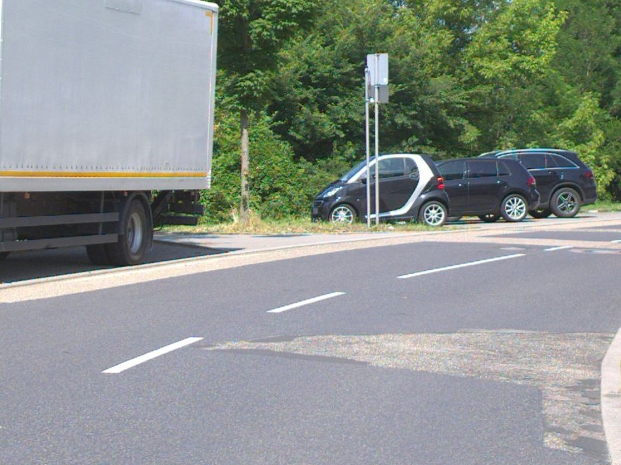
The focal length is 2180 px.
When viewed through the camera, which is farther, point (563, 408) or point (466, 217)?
point (466, 217)

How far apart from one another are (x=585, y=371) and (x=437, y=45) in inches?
1865

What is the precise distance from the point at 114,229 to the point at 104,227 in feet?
0.49

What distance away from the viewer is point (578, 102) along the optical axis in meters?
76.0

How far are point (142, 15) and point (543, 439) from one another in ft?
50.1

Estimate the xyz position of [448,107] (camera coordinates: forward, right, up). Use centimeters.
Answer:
(6333, 399, 361)

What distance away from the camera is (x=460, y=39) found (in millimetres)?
64867

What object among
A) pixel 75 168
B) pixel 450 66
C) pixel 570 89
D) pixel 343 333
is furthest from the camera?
pixel 570 89

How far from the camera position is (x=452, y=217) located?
44.4 meters

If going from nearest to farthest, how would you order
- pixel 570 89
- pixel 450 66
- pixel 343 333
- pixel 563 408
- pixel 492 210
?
1. pixel 563 408
2. pixel 343 333
3. pixel 492 210
4. pixel 450 66
5. pixel 570 89

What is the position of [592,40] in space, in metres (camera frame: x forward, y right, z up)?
(78.58, 10.16, 6.89)

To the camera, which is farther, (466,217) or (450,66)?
(450,66)

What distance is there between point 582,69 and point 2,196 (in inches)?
2209

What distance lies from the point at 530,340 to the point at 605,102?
52141mm

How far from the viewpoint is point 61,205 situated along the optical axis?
1047 inches

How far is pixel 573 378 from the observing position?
15836 millimetres

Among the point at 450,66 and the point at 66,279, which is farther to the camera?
the point at 450,66

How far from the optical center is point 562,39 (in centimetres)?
6666

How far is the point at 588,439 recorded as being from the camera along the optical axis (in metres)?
12.4

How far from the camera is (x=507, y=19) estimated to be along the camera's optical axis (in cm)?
7058

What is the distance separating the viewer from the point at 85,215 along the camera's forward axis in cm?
2736

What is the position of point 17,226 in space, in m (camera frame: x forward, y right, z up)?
(23.62, -3.17, 0.07)

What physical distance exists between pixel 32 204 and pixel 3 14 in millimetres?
2268
